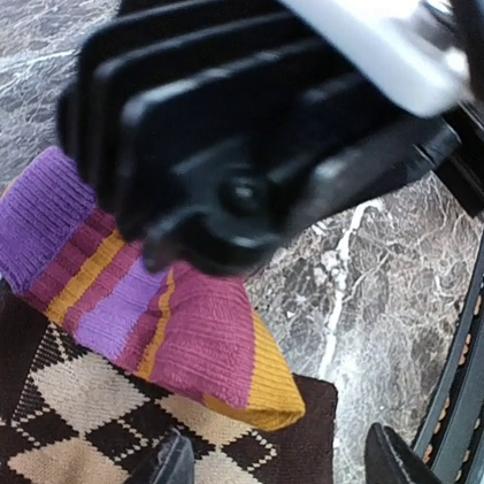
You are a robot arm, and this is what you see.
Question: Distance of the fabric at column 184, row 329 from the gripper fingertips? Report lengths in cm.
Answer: about 5.2 centimeters

